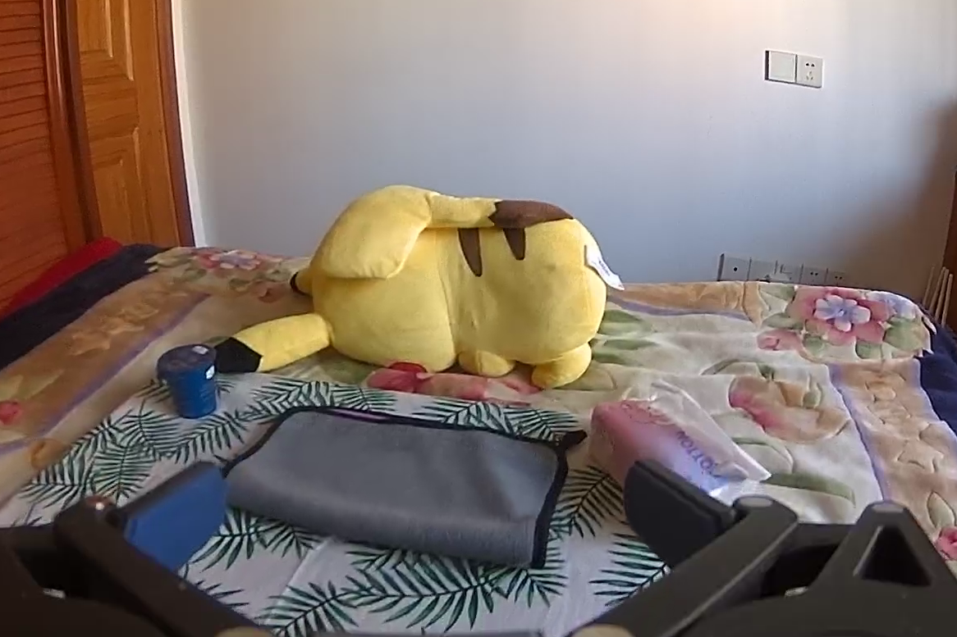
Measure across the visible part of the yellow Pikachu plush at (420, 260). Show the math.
Real span ≈ 22.2 cm
Endpoints: (415, 363), (424, 189)
Span in the image = √((424 - 415)² + (363 - 189)²) = 174 px
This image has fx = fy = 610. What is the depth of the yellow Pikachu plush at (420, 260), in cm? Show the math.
Depth = focal length · real span / span in the image = 610 · 22.2 / 174 = 77.8 cm
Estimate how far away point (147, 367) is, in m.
0.763
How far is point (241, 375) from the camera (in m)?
0.735
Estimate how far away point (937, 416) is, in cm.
59.6
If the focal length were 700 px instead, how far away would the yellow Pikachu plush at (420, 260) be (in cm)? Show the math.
Depth = focal length · real span / span in the image = 700 · 22.2 / 174 = 89.3 cm
